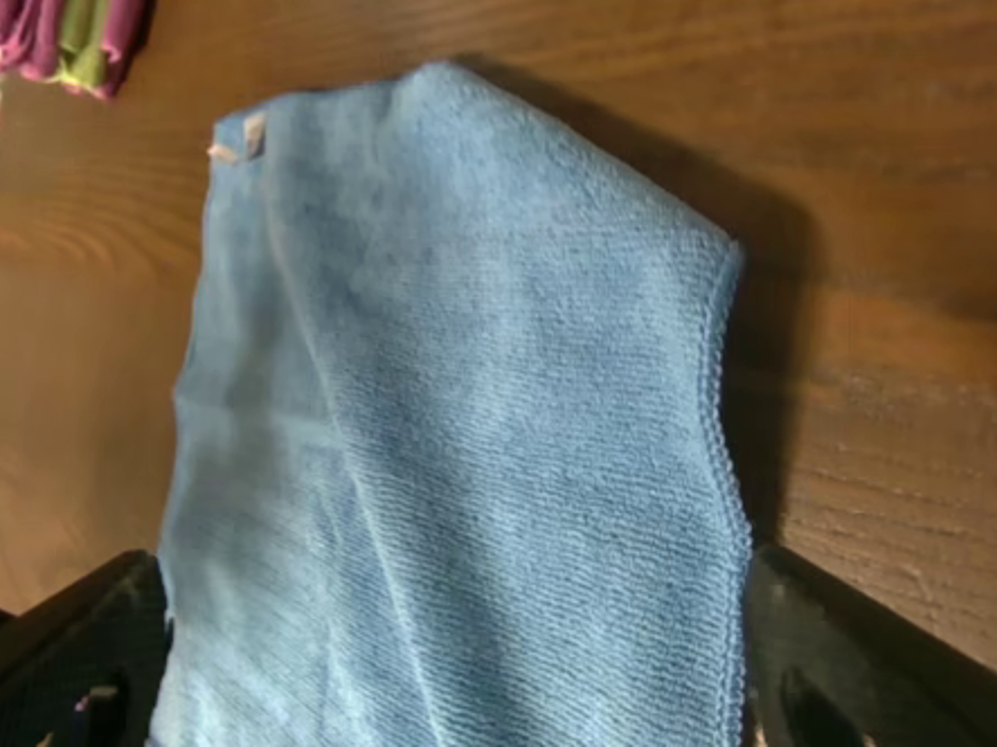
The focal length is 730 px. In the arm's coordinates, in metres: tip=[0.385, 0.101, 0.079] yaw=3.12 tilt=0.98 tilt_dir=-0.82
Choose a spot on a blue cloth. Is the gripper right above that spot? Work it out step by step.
Blue cloth: pixel (457, 534)
Where the gripper would land: (738, 566)
Gap right in the picture ≈ -0.080 m
Gap up in the picture ≈ 0.003 m
Picture right, in the arm's axes = (cos(yaw), sin(yaw)) = (cos(3.12), sin(3.12)) = (-1.000, 0.022)
Picture up, in the arm's axes = (-sin(yaw), cos(yaw)) = (-0.022, -1.000)
Move = gap right × picture right + gap up × picture up = -0.080 × (-1.000, 0.022) + 0.003 × (-0.022, -1.000) = (0.080, -0.005) m
Target = tip + move = (0.385, 0.101) + (0.080, -0.005) = (0.465, 0.096) m
Length of the move = √(0.080² + (-0.005)²) = 0.080 m
Lined up (within 0.02 m)? 0.080 ≥ 0.02, so no
